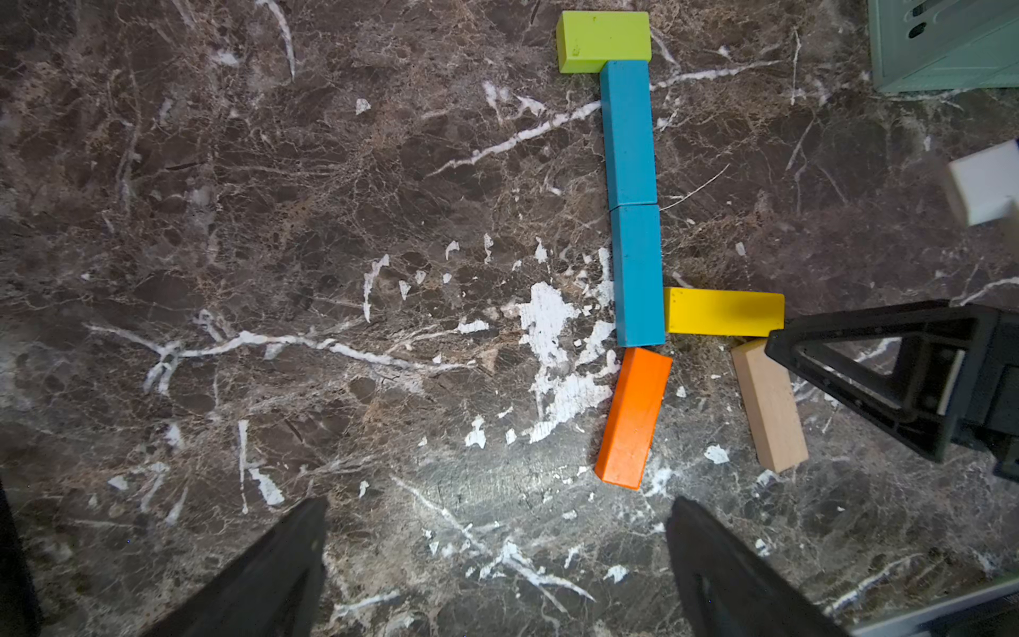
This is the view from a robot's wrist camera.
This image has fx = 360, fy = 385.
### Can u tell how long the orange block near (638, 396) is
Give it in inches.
I make the orange block near (638, 396) about 3.5 in.

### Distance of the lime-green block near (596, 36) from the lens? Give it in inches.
It's roughly 9.2 in from the lens.

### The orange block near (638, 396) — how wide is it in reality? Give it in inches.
Just about 1.3 in.

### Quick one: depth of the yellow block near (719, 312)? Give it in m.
I'd estimate 0.251 m.

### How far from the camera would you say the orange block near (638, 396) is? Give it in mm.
Estimated at 249 mm.

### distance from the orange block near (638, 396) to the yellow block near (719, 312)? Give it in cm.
They're about 8.0 cm apart.

